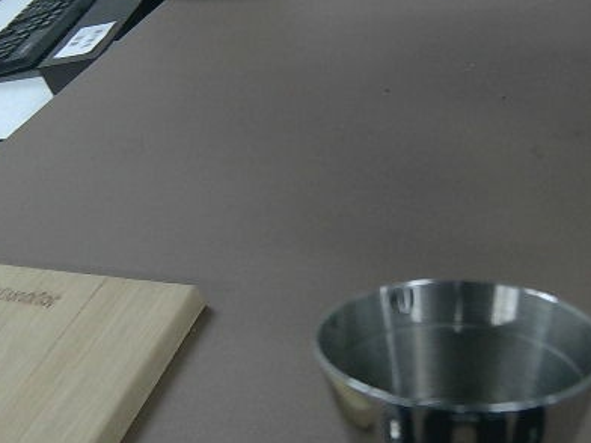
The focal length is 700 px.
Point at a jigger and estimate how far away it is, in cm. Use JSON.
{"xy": [463, 380], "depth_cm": 14.4}
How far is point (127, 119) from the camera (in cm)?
60.8
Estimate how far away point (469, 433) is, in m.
0.103
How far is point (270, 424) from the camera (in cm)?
33.8
